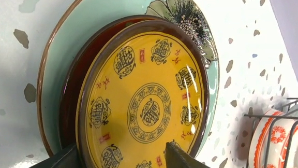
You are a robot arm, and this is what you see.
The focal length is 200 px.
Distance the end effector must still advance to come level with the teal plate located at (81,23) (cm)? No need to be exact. 6 cm
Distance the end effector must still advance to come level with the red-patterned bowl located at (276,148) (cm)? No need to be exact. 7 cm
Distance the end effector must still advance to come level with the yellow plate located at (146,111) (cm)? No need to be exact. 4 cm
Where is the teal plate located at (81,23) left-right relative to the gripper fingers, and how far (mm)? left by 28 mm
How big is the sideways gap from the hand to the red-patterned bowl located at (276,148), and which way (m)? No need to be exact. right by 0.21 m
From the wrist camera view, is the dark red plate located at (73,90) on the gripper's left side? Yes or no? yes
